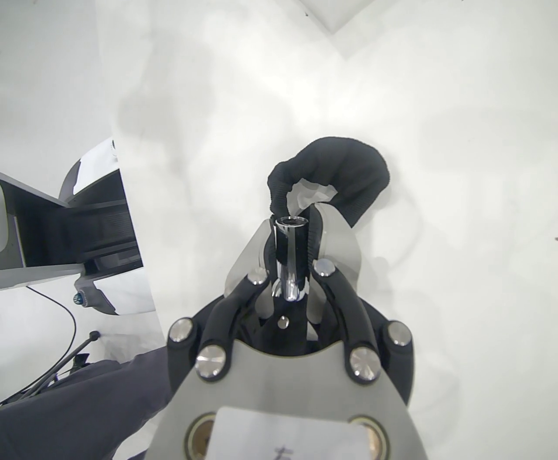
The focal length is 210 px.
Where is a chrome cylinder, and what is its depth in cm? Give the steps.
Location: (291, 230)
Edges: (291, 216), (293, 301)
Span in the image = √((293 - 291)² + (301 - 216)²) = 85 px
Real span ≈ 4.6 cm
Distance = focal length × real span / span in the image = 210 × 4.6 / 85 = 11.4 cm
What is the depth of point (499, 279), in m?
0.126
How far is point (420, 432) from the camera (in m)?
0.141
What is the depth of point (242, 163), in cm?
17.0
